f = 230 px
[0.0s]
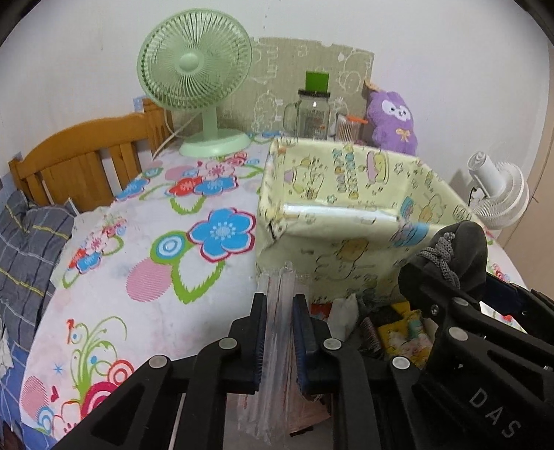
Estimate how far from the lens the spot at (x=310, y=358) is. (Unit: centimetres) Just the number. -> 7
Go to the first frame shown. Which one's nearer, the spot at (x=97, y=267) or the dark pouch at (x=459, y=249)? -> dark pouch at (x=459, y=249)
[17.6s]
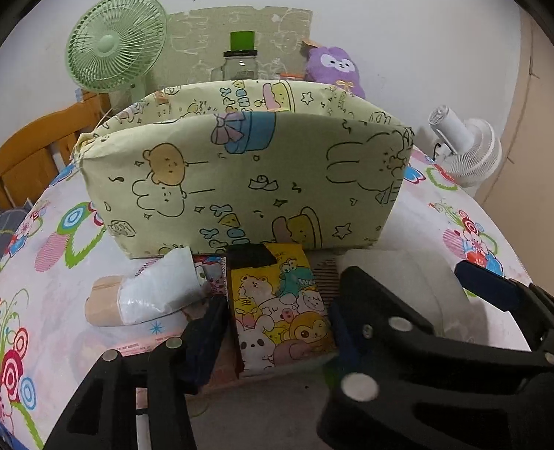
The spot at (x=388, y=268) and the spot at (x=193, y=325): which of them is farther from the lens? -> spot at (x=388, y=268)
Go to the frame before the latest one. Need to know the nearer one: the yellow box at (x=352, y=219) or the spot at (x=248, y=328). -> spot at (x=248, y=328)
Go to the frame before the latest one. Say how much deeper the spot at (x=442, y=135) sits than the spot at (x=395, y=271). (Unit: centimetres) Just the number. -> 43
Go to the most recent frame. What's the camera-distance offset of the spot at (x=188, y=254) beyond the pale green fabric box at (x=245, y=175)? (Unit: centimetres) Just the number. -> 2
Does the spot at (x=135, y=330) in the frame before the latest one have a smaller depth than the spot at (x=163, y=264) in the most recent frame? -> No.
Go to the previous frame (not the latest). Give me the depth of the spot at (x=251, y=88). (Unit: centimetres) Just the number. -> 53
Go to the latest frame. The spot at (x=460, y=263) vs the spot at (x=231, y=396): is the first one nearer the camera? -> No.
